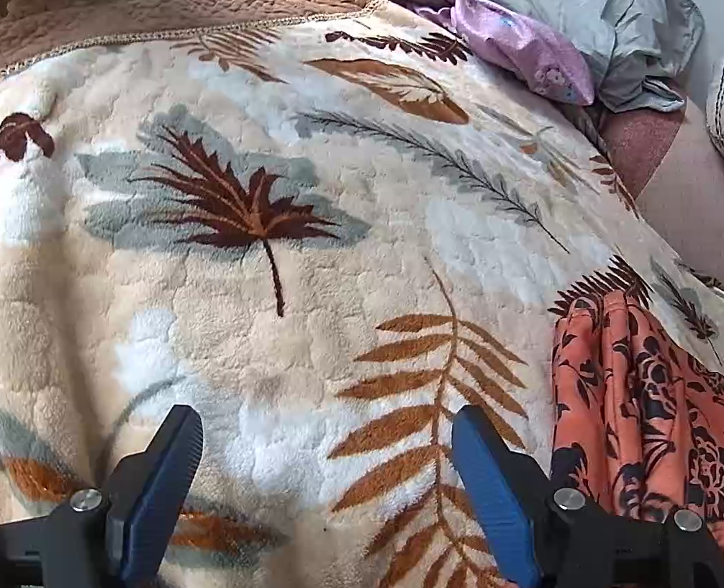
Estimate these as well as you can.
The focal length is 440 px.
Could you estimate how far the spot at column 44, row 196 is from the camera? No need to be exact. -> Looks like 0.16m.
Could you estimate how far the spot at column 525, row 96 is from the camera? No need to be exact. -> Looks like 0.54m.
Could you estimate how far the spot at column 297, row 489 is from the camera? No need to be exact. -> Looks like 0.14m.
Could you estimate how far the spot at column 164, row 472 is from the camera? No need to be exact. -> Looks like 0.08m.
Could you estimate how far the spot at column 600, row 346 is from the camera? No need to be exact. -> Looks like 0.23m.
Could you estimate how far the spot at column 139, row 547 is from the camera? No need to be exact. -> Looks like 0.06m.
